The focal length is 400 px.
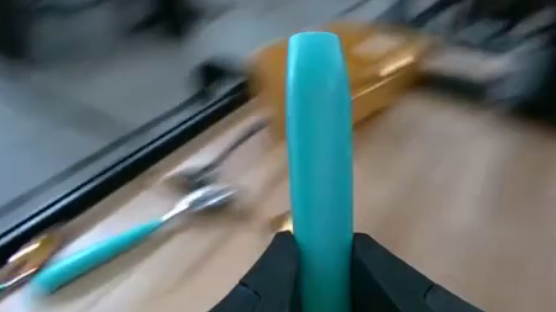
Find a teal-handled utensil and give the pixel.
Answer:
(319, 168)

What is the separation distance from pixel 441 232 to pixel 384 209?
57 millimetres

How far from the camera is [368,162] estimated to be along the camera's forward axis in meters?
0.455

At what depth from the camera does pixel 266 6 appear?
13.843 ft

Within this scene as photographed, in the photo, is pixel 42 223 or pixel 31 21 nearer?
pixel 42 223

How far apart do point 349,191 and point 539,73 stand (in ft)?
1.759

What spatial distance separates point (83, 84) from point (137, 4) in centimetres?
145.0

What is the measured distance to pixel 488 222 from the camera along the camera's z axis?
1.212ft

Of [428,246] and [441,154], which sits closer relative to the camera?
[428,246]

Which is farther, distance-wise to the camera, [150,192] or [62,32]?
[62,32]

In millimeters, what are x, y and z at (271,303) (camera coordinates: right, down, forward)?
(-1, 24, 65)

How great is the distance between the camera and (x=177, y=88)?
271.4 centimetres

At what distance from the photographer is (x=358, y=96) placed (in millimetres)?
475

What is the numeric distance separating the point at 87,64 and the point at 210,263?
124.70 inches

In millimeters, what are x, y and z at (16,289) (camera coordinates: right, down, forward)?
(-205, 105, 312)

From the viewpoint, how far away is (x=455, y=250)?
1.116ft

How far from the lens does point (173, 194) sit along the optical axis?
1.342ft

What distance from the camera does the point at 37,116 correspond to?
240.3 centimetres
